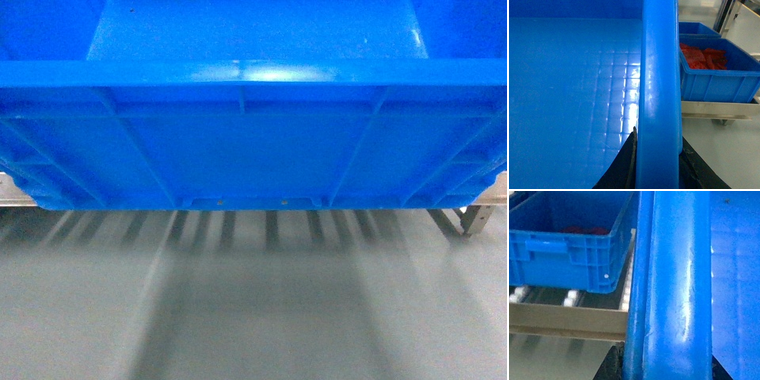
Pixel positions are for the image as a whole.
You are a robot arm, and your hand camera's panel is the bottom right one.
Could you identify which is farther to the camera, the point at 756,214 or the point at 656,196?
the point at 756,214

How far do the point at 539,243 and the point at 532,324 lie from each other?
19.8 cm

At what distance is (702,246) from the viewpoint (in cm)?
8.2

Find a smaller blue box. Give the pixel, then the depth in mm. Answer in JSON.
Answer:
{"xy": [564, 246], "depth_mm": 705}

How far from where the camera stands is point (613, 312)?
0.706 m

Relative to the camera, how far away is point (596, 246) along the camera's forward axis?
711 millimetres

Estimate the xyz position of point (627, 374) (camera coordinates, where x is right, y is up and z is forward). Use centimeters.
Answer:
(-0.2, -2.3, 7.8)

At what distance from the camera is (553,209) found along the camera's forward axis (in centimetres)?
107.0

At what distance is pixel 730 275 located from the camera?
0.261 meters

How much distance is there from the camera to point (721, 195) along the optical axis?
281 millimetres

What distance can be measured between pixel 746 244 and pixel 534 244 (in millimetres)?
559

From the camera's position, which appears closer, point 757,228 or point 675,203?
point 675,203

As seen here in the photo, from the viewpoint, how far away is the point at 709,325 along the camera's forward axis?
74 mm

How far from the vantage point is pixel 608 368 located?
0.273 ft

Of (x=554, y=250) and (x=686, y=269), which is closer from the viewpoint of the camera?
(x=686, y=269)

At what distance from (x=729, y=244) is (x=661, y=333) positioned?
0.705ft

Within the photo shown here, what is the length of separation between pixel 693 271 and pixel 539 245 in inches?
26.84

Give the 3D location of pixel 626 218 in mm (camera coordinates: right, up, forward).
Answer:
(-24, 192, 874)
